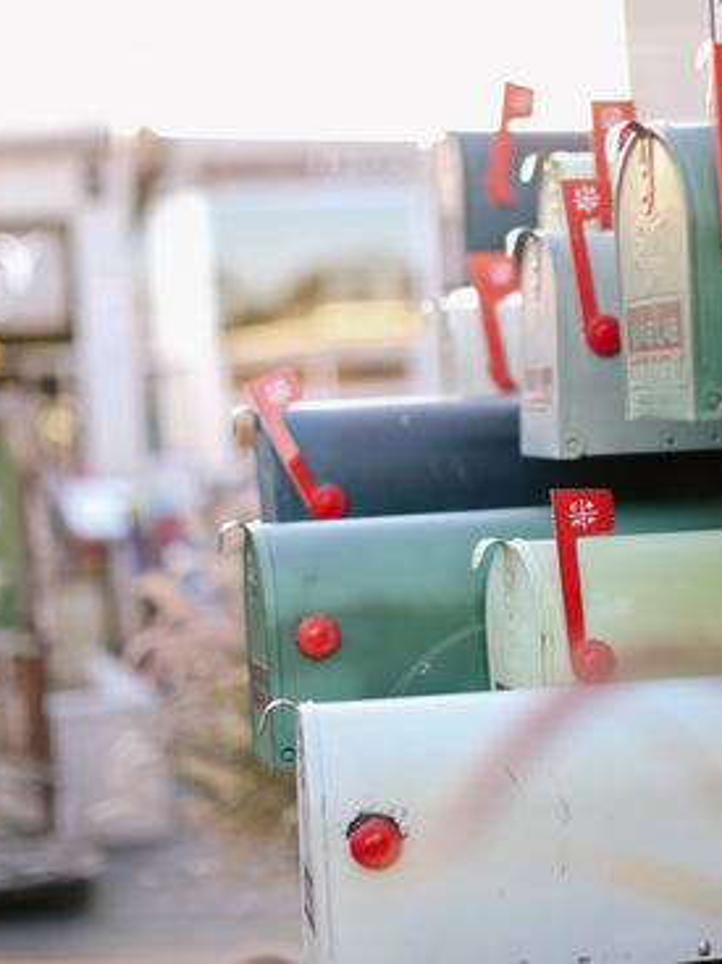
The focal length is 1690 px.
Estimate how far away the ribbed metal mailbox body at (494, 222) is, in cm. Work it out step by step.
Opposite edges: (467, 132), (467, 284)
Physical size ≈ 28.1 cm
Size in pixels = 284 - 132 = 152 px
Depth = focal length * physical size / size in pixels = 1690 * 28.1 / 152 = 312.4 cm
